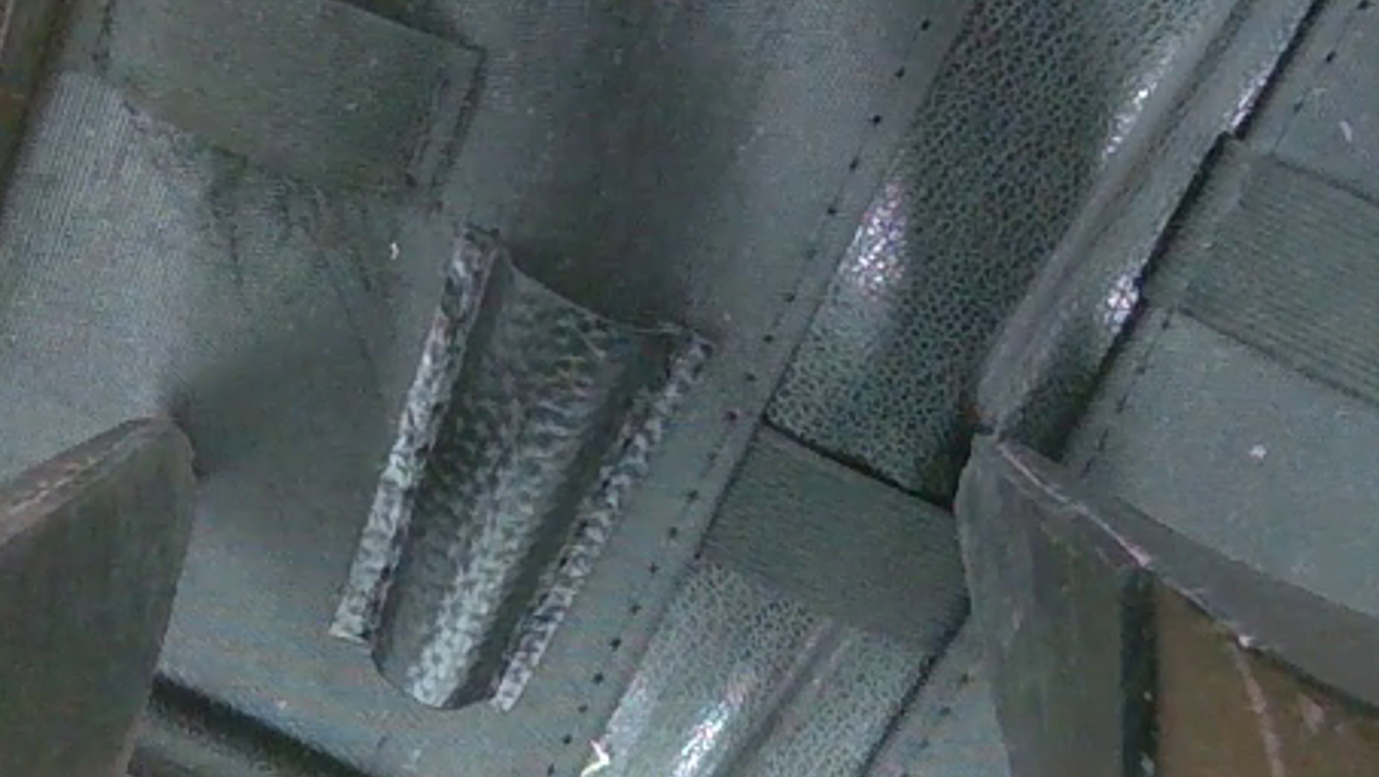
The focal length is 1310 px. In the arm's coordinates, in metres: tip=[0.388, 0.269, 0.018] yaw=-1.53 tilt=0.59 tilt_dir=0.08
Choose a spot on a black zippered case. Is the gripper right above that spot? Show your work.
Black zippered case: pixel (780, 31)
Spot straight below the gripper: (568, 458)
Offset right in the image ≈ 0.023 m
Offset up in the image ≈ 0.048 m
Image right, in the arm's axes = (cos(yaw), sin(yaw)) = (cos(-1.53), sin(-1.53)) = (0.041, -0.999)
Image up, in the arm's axes = (-sin(yaw), cos(yaw)) = (0.999, 0.041)
Move = offset right * image right + offset up * image up = 0.023 * (0.041, -0.999) + 0.048 * (0.999, 0.041) = (0.049, -0.021) m
New position = tip + move = (0.388, 0.269) + (0.049, -0.021) = (0.437, 0.248) m
Distance to move = sqrt(0.049^2 + (-0.021)^2) = 0.053 m
Lined up (within 0.02 m)? 0.053 >= 0.02, so no
